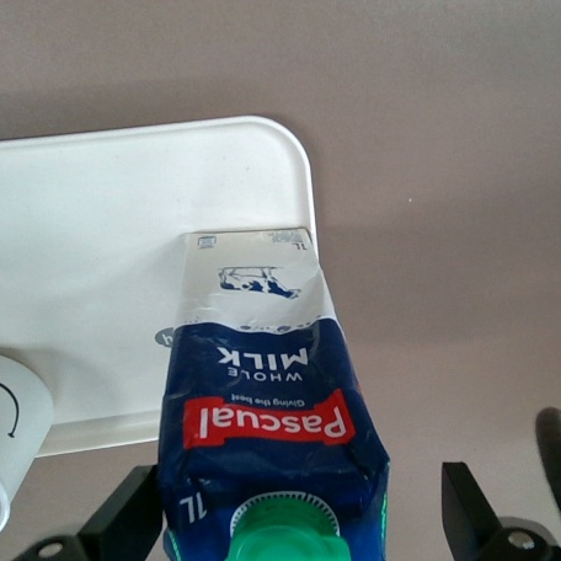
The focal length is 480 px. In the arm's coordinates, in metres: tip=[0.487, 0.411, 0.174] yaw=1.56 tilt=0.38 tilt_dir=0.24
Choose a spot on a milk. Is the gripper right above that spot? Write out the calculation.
Milk: at (270, 420)
Going straight down, the gripper lands at: (301, 470)
Error right in the image ≈ -0.009 m
Error up in the image ≈ 0.025 m
Image right, in the arm's axes = (cos(yaw), sin(yaw)) = (cos(1.56), sin(1.56)) = (0.011, 1.000)
Image up, in the arm's axes = (-sin(yaw), cos(yaw)) = (-1.000, 0.011)
Move = error right · image right + error up · image up = -0.009 · (0.011, 1.000) + 0.025 · (-1.000, 0.011) = (-0.025, -0.009) m
New position = tip + move = (0.487, 0.411) + (-0.025, -0.009) = (0.462, 0.402) m
Length of the move = √((-0.025)² + (-0.009)²) = 0.027 m
Lined up (within 0.02 m)? 0.027 ≥ 0.02, so no
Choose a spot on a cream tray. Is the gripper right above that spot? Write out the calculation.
Cream tray: at (97, 246)
Going straight down, the gripper lands at: (301, 470)
Error right in the image ≈ -0.116 m
Error up in the image ≈ 0.022 m
Image right, in the arm's axes = (cos(yaw), sin(yaw)) = (cos(1.56), sin(1.56)) = (0.011, 1.000)
Image up, in the arm's axes = (-sin(yaw), cos(yaw)) = (-1.000, 0.011)
Move = error right · image right + error up · image up = -0.116 · (0.011, 1.000) + 0.022 · (-1.000, 0.011) = (-0.023, -0.116) m
New position = tip + move = (0.487, 0.411) + (-0.023, -0.116) = (0.464, 0.295) m
Length of the move = √((-0.023)² + (-0.116)²) = 0.118 m
Lined up (within 0.02 m)? 0.118 ≥ 0.02, so no
